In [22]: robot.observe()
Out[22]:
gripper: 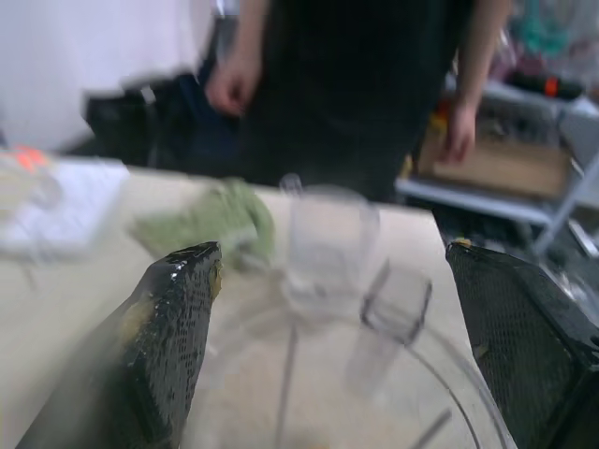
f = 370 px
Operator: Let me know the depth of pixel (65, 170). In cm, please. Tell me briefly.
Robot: I'd estimate 51.2 cm.
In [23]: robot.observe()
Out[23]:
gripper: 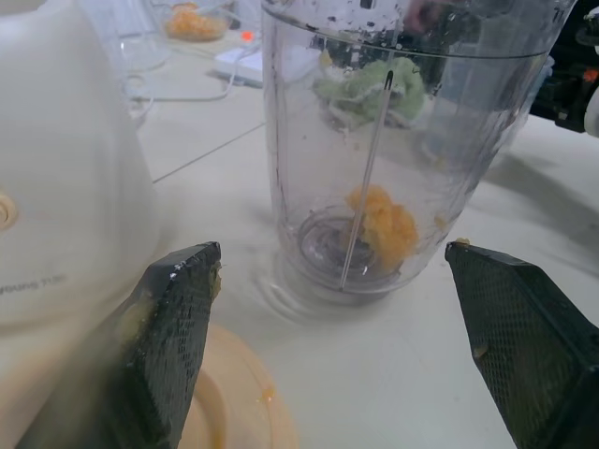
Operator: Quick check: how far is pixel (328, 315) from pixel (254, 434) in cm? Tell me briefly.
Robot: Somewhere around 9.5 cm.
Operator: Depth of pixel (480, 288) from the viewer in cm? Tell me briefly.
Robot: It's 8.4 cm away.
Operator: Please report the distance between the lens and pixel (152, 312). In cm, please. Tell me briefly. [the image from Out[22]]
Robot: 6.3 cm from the camera.
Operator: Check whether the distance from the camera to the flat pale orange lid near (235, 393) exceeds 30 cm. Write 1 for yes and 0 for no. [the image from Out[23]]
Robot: 0
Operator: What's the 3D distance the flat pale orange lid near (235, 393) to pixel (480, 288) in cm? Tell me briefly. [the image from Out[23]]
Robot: roughly 12.3 cm
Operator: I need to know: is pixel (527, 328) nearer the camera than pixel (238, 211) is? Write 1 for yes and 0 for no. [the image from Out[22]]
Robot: 1
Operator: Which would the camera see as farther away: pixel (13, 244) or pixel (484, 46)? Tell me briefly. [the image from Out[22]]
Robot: Pixel (484, 46), by depth.
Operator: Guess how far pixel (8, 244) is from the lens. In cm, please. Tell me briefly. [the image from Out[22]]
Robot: I'd say 40.1 cm.
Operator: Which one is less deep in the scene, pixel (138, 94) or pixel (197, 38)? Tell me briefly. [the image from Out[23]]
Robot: The closer one is pixel (138, 94).
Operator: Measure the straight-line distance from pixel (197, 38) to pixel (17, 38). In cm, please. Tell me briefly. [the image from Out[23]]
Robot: Close to 59.3 cm.
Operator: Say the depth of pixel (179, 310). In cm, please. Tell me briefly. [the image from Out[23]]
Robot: Maybe 7.1 cm.
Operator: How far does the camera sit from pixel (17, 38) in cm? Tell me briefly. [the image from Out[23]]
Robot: I'd say 14.3 cm.
